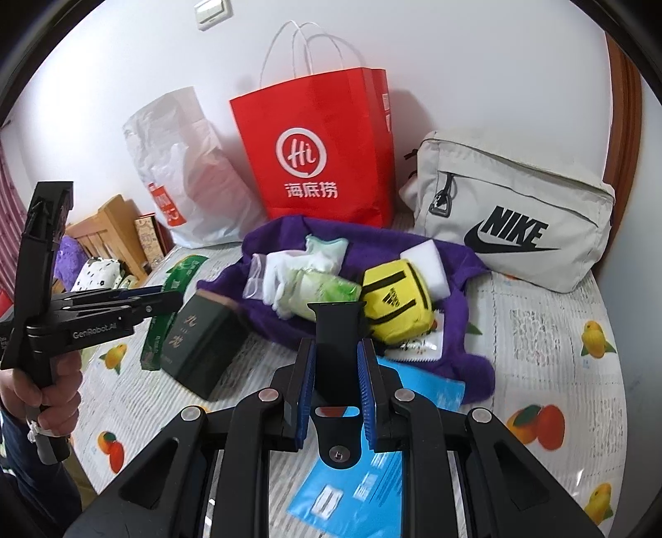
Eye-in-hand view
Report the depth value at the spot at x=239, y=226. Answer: 459 mm
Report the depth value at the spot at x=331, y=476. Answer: 146 mm
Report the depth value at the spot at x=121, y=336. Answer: 119 mm
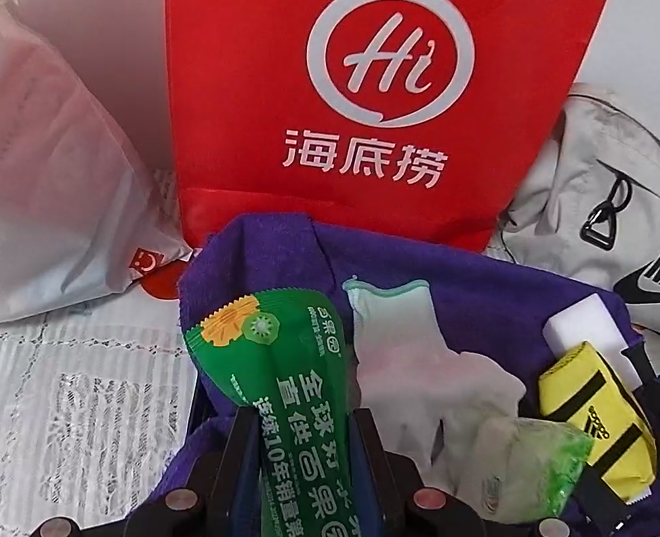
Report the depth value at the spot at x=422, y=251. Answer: 280 mm
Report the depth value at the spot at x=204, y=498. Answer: 74 mm
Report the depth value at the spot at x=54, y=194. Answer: 172 mm
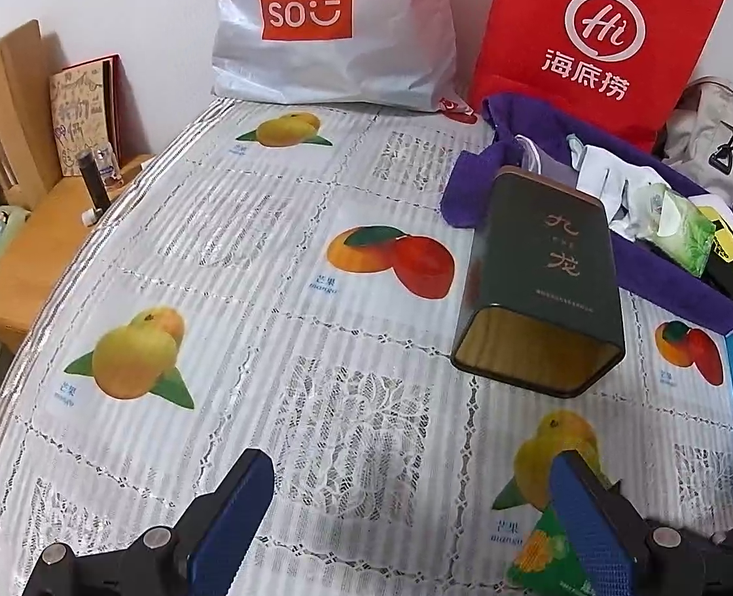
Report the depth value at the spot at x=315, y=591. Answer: 141 mm
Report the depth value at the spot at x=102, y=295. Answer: 226 mm
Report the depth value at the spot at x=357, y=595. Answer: 141 mm
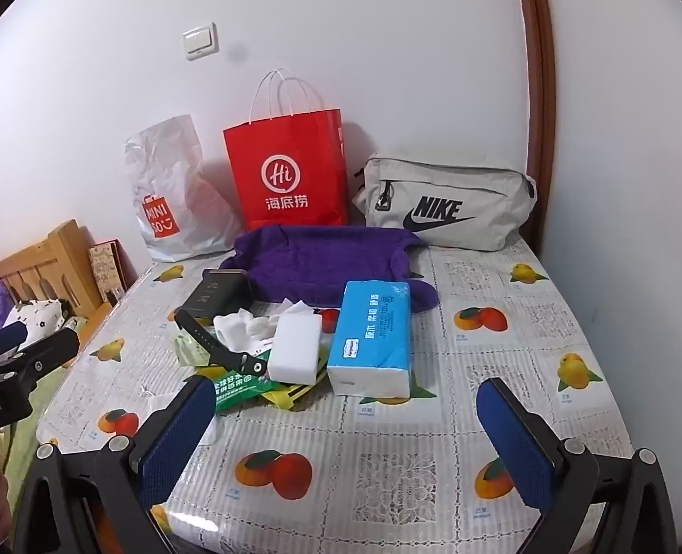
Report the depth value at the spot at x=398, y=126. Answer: 650 mm
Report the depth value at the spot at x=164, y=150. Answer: 510 mm
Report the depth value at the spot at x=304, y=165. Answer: 587 mm
